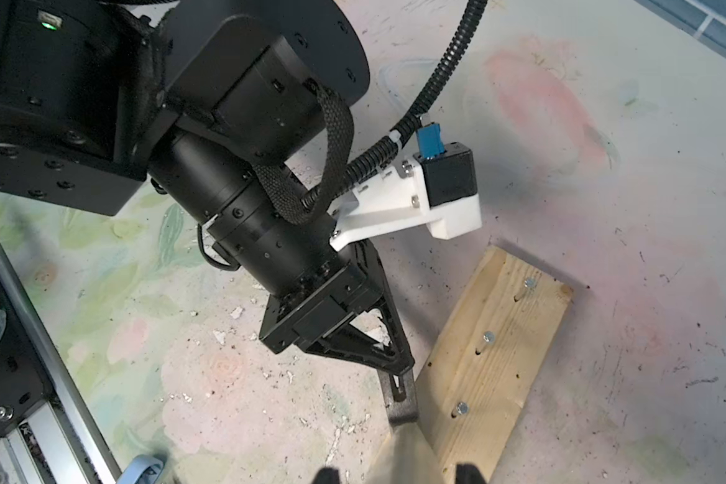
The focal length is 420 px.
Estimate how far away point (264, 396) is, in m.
0.369
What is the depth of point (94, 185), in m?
0.181
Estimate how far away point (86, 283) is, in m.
0.418
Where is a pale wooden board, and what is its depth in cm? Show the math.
Location: (488, 379)
Edges: (438, 460), (530, 264)
Size in pixels = √((530 − 438)² + (460 − 264)²) = 217 px
Actual size ≈ 16.3 cm
Depth = focal length × actual size / size in pixels = 420 × 16.3 / 217 = 31.5 cm
